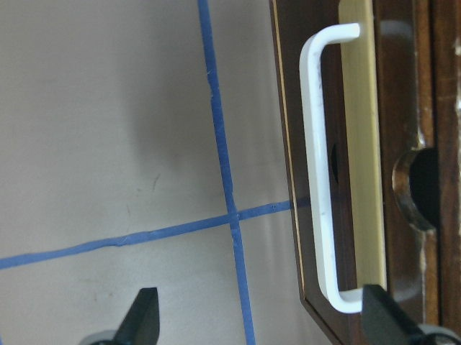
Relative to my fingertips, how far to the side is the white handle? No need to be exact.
Right 55 mm
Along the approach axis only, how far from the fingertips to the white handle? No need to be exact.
39 mm
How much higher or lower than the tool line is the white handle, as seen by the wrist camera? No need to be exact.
Down 24 mm
